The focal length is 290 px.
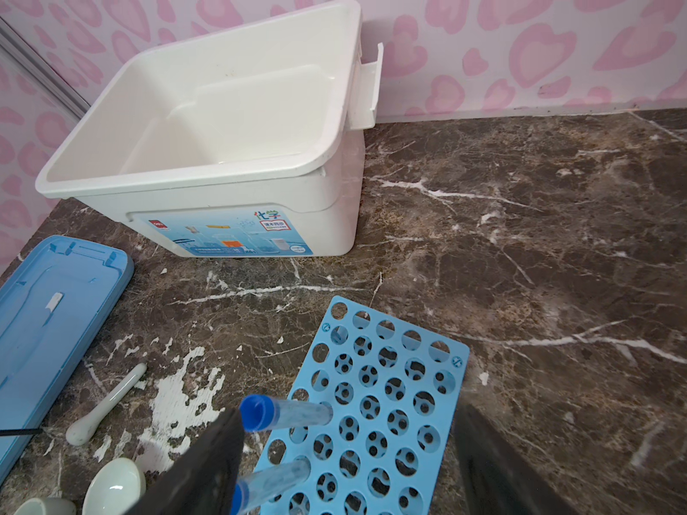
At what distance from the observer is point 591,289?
0.280m

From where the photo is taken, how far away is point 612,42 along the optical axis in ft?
1.134

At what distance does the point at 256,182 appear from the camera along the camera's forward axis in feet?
0.792

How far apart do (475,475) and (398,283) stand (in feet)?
0.852

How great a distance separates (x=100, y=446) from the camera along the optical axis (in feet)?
1.085

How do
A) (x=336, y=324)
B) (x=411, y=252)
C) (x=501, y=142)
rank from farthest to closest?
(x=501, y=142)
(x=411, y=252)
(x=336, y=324)

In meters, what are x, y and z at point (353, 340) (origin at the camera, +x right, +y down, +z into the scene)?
(0.009, 0.069, 0.255)

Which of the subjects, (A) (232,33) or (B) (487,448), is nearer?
(B) (487,448)

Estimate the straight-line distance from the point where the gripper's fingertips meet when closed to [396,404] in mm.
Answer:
147

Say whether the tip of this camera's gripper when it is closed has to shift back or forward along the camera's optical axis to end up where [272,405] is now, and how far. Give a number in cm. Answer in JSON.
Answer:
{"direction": "forward", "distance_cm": 5.4}

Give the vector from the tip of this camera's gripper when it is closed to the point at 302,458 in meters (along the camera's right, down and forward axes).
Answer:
(-0.032, 0.097, 0.131)

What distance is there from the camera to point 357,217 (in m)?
0.377

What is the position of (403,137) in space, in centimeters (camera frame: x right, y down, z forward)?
(9.2, -17.1, 44.0)

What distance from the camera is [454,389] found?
21.8cm

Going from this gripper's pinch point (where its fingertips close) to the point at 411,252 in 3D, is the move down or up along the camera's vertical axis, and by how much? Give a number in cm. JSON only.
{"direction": "up", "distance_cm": 5.6}

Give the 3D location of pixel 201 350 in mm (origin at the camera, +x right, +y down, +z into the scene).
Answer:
(-175, 108, 356)

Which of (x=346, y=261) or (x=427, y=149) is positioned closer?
(x=346, y=261)

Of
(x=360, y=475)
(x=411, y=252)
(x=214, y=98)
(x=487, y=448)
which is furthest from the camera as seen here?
(x=214, y=98)

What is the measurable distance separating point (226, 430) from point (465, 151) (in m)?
0.417

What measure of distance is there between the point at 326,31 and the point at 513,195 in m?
0.285

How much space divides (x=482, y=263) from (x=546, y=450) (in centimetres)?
16.6

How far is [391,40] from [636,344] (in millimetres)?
431

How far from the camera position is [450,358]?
8.99 inches

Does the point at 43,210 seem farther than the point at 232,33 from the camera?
Yes

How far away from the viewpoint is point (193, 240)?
36.1 centimetres

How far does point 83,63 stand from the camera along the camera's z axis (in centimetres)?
56.9

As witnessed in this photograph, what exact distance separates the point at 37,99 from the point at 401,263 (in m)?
0.817
